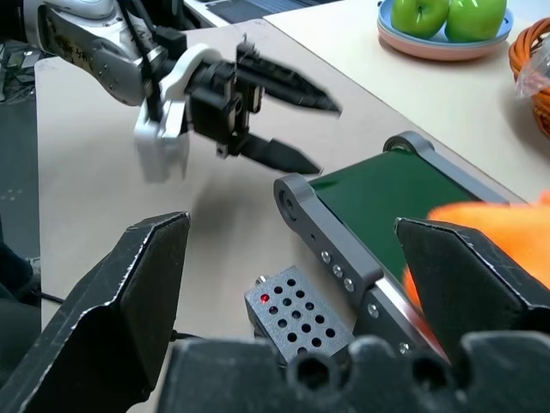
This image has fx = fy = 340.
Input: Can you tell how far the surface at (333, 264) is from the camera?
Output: 19.6 cm.
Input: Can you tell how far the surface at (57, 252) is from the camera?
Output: 26.9 cm.
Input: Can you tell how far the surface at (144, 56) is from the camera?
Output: 24.4 cm.
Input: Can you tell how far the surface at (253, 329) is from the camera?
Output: 21.7 cm.
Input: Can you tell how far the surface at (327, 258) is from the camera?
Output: 19.7 cm.
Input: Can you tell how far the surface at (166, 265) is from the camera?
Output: 8.0 cm.
